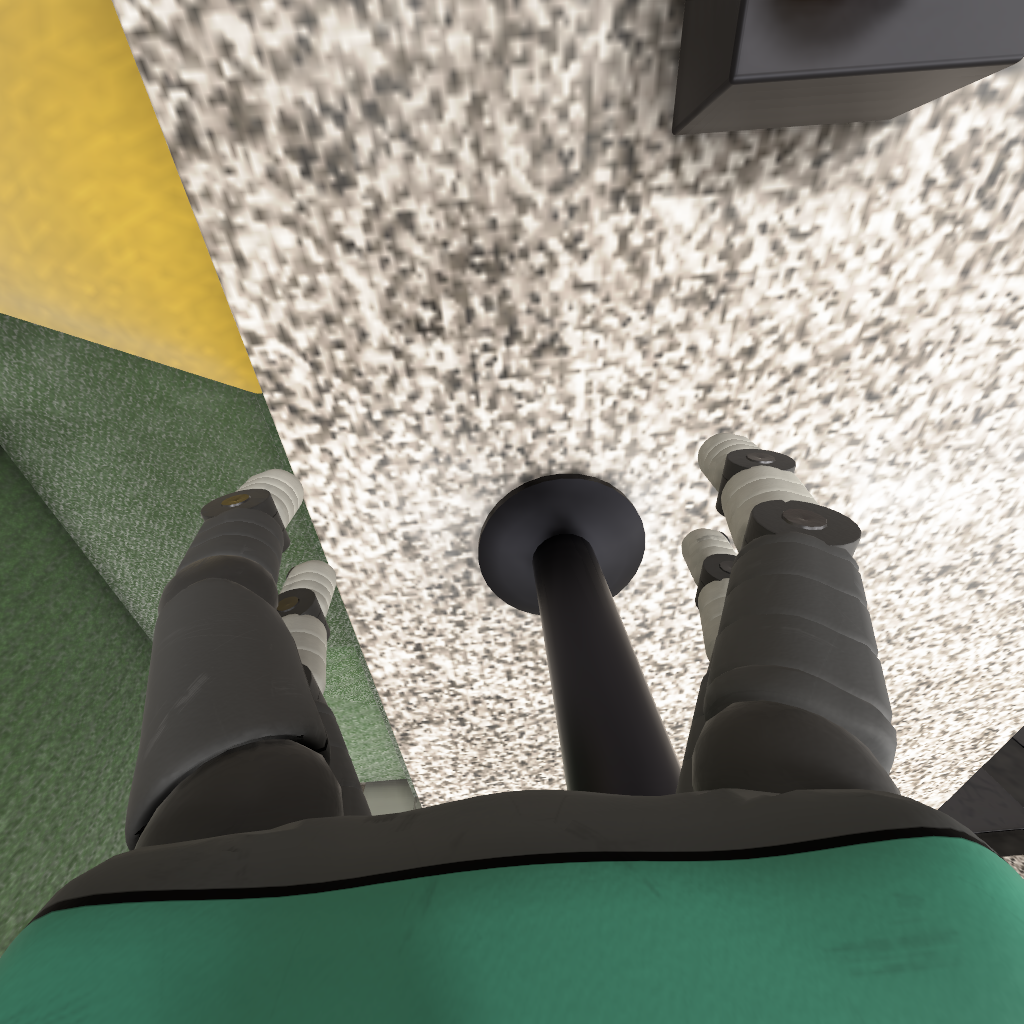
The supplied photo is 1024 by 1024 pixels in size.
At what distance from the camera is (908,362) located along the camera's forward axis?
224 mm

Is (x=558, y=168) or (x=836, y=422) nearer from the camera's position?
(x=558, y=168)

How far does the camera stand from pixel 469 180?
174 mm

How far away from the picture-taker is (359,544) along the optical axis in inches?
10.58

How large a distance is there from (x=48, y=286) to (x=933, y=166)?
0.690m

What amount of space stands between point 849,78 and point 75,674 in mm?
1057

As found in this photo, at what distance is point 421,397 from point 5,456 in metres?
0.774

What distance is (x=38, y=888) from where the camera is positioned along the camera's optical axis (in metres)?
0.558

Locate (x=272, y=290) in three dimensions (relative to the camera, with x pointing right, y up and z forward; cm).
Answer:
(-12.1, 11.2, 19.1)

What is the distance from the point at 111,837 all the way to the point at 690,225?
1.156m

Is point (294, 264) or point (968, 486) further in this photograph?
point (968, 486)

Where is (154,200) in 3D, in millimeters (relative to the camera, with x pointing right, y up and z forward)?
(-316, 276, 336)

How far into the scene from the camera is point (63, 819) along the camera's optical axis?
594 mm

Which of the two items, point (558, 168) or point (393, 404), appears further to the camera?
point (393, 404)

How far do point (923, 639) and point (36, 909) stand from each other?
1.186m

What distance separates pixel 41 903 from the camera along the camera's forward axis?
1.838 feet

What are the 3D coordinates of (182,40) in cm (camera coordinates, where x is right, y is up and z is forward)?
(-12.9, 18.5, 14.9)

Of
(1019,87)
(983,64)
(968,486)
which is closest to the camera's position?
(983,64)

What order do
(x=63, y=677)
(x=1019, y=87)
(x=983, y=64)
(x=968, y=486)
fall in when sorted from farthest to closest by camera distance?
(x=63, y=677), (x=968, y=486), (x=1019, y=87), (x=983, y=64)

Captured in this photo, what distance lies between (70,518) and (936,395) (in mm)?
1060

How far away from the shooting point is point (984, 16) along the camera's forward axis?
122mm

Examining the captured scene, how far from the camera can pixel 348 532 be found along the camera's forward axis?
0.263m

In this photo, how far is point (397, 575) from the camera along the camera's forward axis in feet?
0.931
